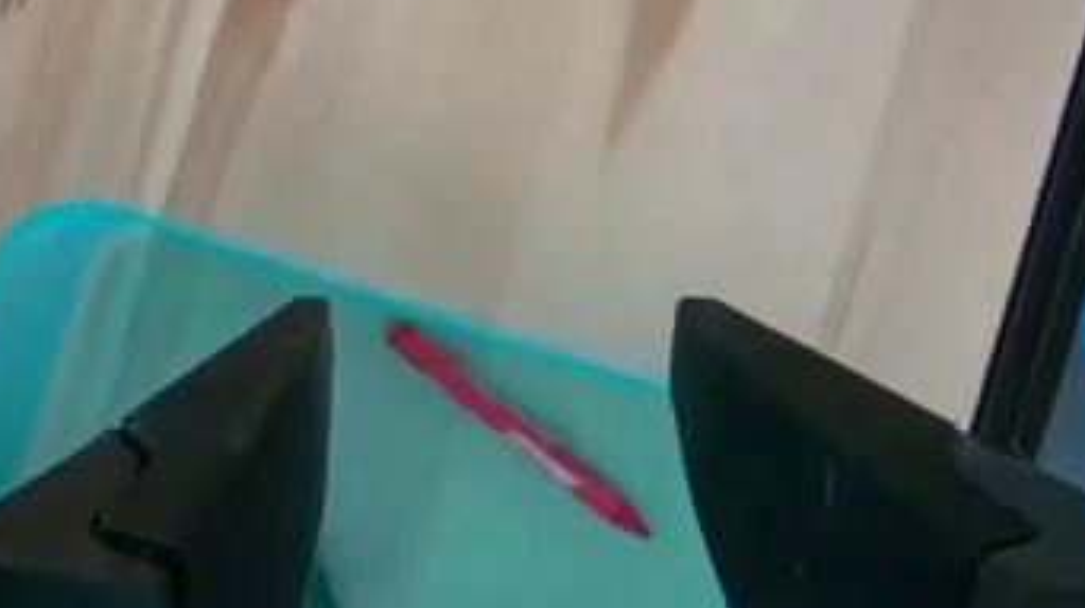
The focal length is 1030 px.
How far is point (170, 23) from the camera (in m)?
0.260
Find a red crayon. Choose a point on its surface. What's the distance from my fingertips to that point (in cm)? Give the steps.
Where the fingertips would meet: at (523, 353), depth ≈ 11.0 cm
Red crayon: at (517, 431), depth ≈ 26.8 cm
Forward = object depth − fingertip depth = 26.8 − 11.0 = 15.8 cm
Right of the fingertips ≈ 1.3 cm
Down from the fingertips ≈ 4.8 cm
Total distance = √(forward² + right² + down²) = √(15.8² + 1.3² + 4.8²) = 16.6 cm
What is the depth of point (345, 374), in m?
0.266
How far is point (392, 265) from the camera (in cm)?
27.0
